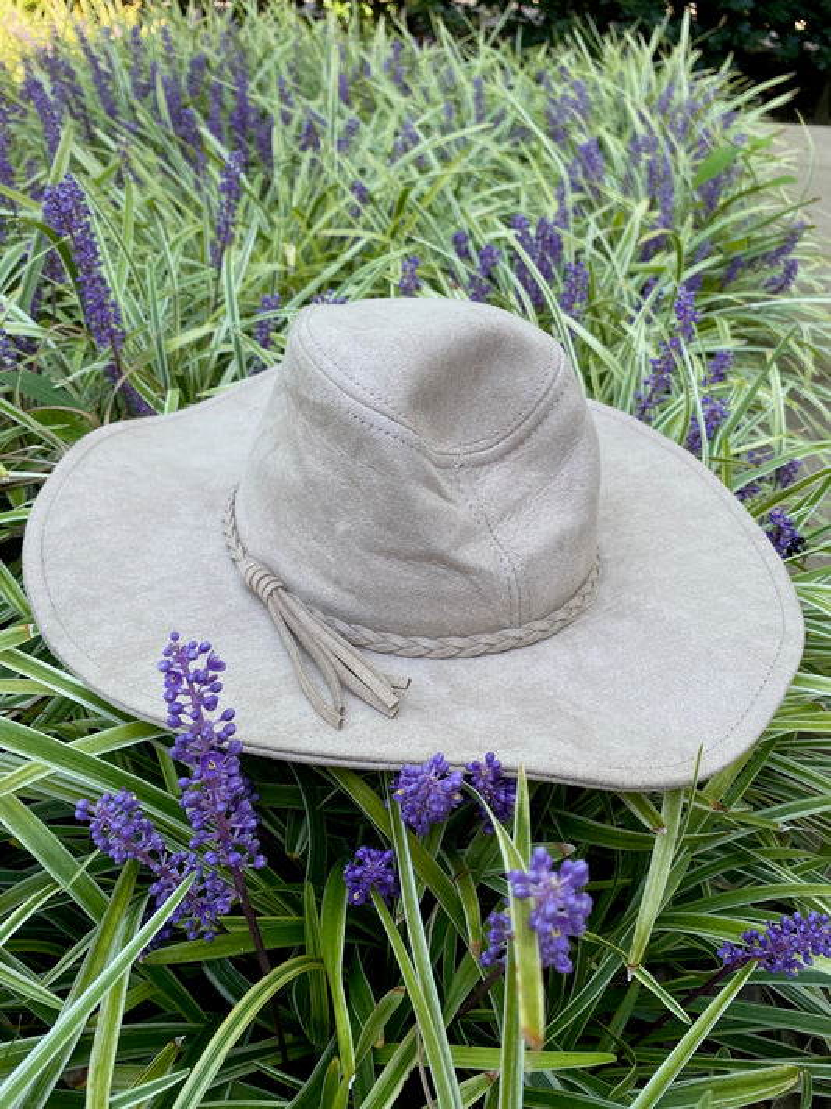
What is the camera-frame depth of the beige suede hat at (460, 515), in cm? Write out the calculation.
Edge pixels: (24, 529), (799, 598)
True size parallel to the image plane ≈ 30.7 cm
Apparent size = √((799 - 24)² + (598 - 529)²) = 778 px
Focal length ≈ 1150 px
Distance from the camera = focal length × true size / apparent size = 1150 × 30.7 / 778 = 45.4 cm
